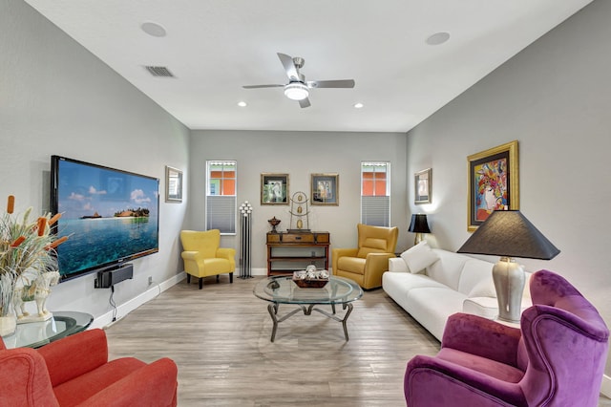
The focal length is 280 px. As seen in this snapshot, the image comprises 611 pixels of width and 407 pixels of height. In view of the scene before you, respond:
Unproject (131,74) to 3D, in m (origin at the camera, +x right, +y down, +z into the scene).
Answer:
(-2.03, -1.49, 3.30)

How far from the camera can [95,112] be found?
2953mm

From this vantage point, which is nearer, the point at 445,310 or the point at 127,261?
the point at 445,310

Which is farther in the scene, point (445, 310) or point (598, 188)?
point (445, 310)

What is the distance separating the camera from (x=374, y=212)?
19.0 ft

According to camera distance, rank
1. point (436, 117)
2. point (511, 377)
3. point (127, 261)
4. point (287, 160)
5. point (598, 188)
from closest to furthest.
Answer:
point (511, 377)
point (598, 188)
point (127, 261)
point (436, 117)
point (287, 160)

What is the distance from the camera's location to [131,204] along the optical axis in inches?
135

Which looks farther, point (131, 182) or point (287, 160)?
point (287, 160)

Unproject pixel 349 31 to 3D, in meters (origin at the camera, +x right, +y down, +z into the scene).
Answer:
(0.38, -1.48, 2.44)

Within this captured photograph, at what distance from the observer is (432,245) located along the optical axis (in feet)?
15.0

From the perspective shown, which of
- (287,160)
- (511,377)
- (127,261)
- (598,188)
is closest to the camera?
(511,377)

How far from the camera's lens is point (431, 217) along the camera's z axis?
467 cm

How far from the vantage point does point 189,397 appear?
6.57 ft

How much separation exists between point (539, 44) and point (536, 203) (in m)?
1.41

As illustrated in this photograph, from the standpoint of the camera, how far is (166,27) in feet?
7.83

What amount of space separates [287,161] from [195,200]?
78.1 inches

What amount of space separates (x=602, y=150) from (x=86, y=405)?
3277mm

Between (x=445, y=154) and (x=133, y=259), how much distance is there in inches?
177

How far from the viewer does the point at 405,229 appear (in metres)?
5.76

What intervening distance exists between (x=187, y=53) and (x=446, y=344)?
329 centimetres

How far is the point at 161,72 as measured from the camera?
3195mm

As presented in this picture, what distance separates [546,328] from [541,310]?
0.20ft

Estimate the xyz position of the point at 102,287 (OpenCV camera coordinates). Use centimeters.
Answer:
(-209, 86, 293)
